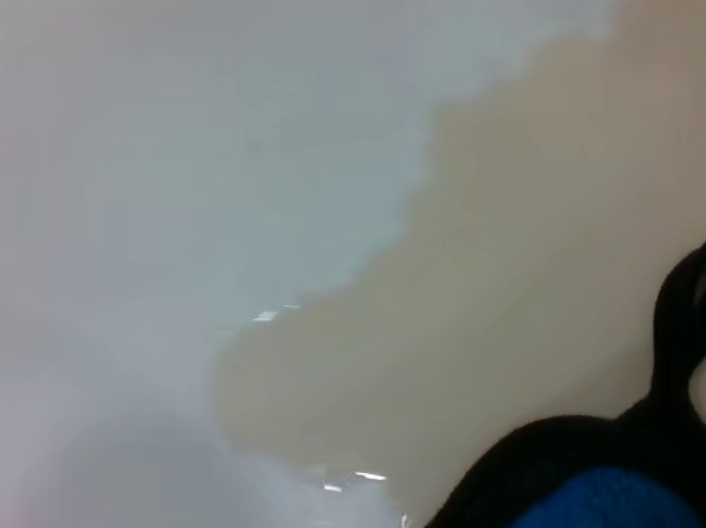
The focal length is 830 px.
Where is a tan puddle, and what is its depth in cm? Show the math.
Pixel: (642, 142)
Endpoints: (457, 103), (628, 405)
Size in the image = √((628 − 457)² + (405 − 103)²) = 347 px
Real size ≈ 8.7 cm
Distance from the camera = focal length × real size / size in the image = 830 × 8.7 / 347 = 20.8 cm
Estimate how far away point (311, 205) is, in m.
0.220
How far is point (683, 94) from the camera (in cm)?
20.0
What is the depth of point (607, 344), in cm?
19.3
